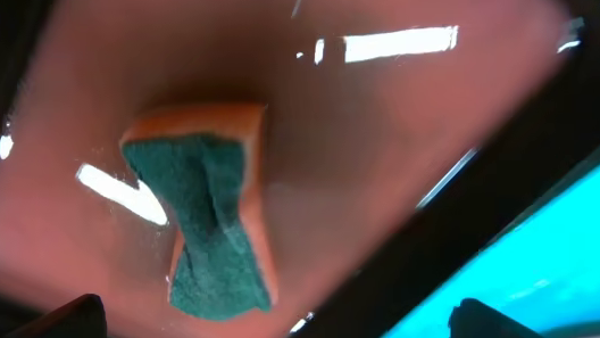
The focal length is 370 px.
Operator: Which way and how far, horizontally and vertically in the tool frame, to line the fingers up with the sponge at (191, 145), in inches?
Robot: left by 1.2 in, up by 1.1 in
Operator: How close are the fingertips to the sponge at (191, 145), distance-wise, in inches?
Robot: 2.5 in
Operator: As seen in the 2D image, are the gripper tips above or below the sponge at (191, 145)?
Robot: below
